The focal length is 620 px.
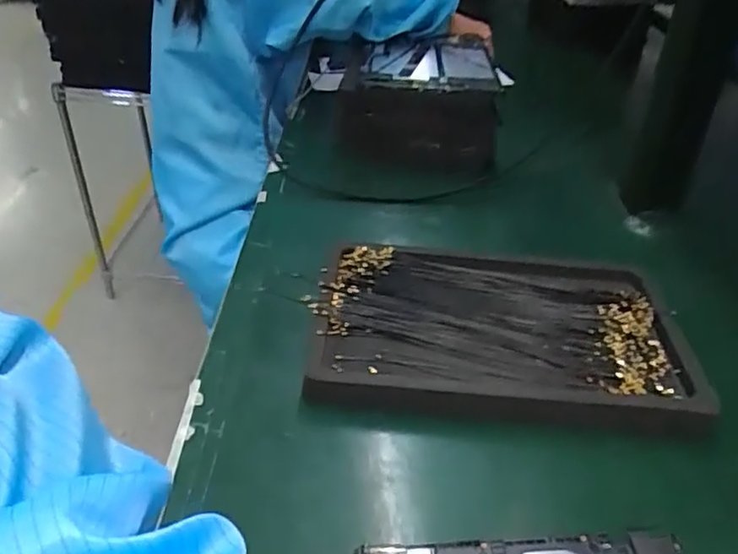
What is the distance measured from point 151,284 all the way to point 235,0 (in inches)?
39.67

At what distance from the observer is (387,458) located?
34.8 centimetres

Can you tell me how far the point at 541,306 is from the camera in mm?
449

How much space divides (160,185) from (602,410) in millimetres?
733

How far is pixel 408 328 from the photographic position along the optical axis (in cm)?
42.4

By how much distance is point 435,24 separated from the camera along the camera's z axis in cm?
77.9

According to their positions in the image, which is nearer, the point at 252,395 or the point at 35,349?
the point at 35,349

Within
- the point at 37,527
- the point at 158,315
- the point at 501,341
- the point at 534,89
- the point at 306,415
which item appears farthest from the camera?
the point at 158,315

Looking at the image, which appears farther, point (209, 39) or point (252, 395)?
point (209, 39)

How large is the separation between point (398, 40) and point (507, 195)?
276 millimetres

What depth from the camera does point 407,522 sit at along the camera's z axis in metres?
0.328

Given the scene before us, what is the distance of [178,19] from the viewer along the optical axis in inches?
30.74

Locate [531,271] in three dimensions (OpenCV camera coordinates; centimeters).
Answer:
(12.6, -0.4, 48.3)

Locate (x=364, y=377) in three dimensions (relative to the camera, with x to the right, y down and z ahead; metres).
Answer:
(-0.003, 0.061, 0.378)

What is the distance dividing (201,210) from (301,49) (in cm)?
27.7

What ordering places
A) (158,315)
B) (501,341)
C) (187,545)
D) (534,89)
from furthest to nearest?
(158,315), (534,89), (501,341), (187,545)

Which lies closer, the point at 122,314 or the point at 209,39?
the point at 209,39

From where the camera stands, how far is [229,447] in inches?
13.98

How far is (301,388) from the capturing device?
37.2cm

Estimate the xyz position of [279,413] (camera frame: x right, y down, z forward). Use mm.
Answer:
(-52, 80, 364)

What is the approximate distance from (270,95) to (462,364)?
53.6 cm

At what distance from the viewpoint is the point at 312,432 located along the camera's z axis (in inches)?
14.05

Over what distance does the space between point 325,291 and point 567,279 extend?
0.624ft
